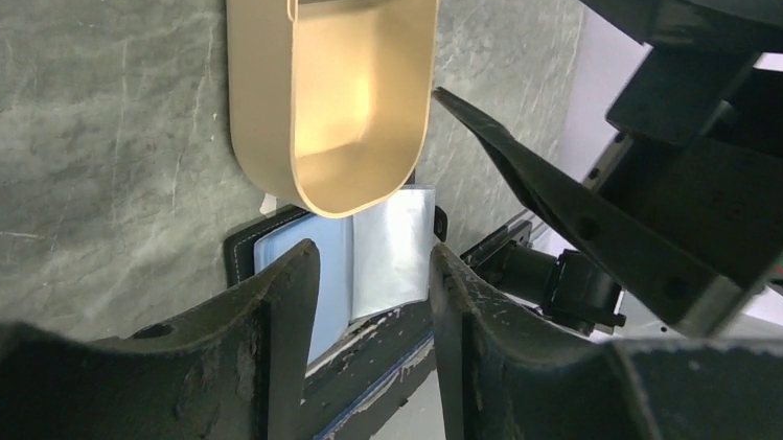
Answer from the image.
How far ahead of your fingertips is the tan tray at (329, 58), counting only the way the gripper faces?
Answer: 0.118 m
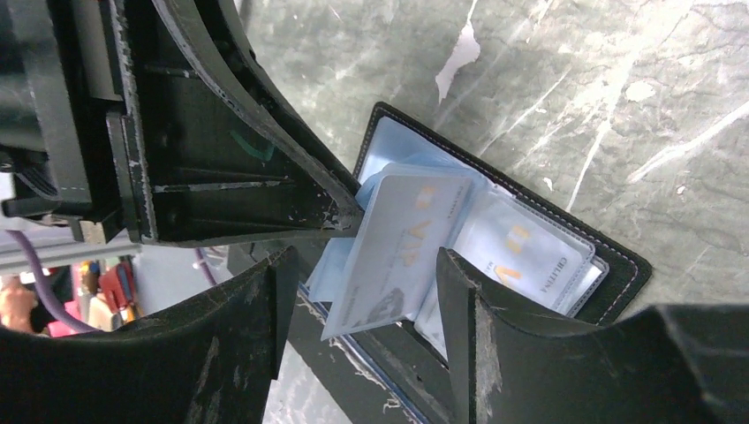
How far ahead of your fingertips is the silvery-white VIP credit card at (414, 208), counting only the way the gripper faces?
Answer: 0.028 m
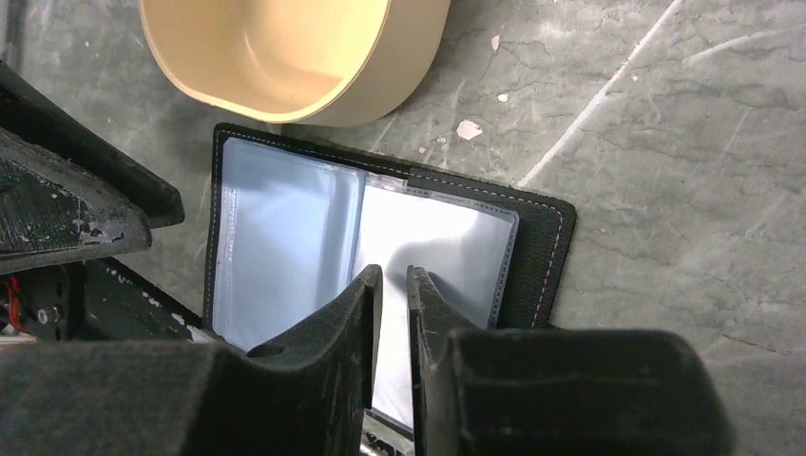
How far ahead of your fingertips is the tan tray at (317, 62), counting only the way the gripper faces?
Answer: 0.074 m
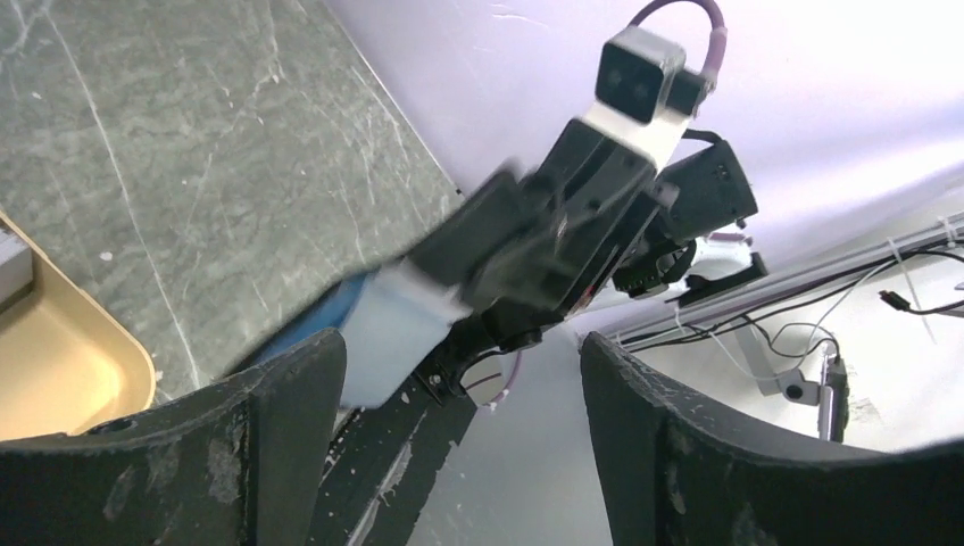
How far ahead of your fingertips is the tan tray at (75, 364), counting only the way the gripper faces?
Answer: 0.070 m
